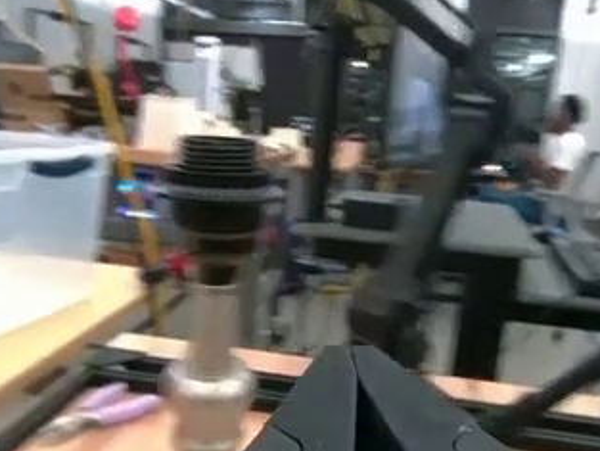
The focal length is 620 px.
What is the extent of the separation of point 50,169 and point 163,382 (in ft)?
1.209

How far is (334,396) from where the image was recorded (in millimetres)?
81

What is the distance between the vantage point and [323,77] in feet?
4.315

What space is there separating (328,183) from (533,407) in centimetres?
73.7

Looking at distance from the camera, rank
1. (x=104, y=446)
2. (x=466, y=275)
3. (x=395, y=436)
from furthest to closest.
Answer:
(x=466, y=275) → (x=104, y=446) → (x=395, y=436)

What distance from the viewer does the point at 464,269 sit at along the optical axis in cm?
117.4

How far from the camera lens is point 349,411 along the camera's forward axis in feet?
0.252

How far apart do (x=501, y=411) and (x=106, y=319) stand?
0.641 m

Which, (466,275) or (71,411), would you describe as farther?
(466,275)

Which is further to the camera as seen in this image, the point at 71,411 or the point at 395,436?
the point at 71,411

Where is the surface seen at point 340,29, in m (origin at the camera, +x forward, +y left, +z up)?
(1.291, -0.082, 0.395)

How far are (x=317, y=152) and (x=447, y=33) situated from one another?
27.35 inches

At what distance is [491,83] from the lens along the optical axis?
718mm

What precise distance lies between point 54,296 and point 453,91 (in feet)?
2.332

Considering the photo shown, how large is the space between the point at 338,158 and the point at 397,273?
2.205ft

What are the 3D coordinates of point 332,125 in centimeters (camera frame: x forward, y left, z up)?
(133.8, -6.9, 20.9)

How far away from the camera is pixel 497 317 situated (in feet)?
3.863

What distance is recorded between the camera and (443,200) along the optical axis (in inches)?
28.62

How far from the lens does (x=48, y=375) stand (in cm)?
85.7

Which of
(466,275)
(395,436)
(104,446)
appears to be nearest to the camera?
(395,436)

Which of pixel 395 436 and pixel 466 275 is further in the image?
pixel 466 275

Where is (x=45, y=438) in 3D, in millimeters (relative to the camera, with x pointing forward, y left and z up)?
(699, 294, -245)

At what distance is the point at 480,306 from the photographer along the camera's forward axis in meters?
1.182
